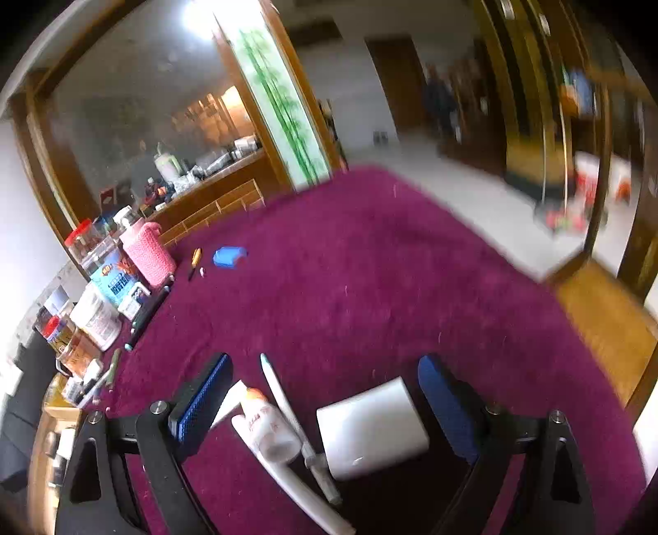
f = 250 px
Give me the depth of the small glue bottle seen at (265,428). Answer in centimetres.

14.2 cm.

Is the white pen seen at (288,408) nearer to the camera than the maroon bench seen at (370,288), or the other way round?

The nearer one is the white pen.

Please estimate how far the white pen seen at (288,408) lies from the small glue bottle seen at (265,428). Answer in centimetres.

3.4 cm

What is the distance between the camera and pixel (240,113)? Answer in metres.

Approximately 0.998 m.

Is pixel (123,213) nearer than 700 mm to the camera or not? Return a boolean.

true

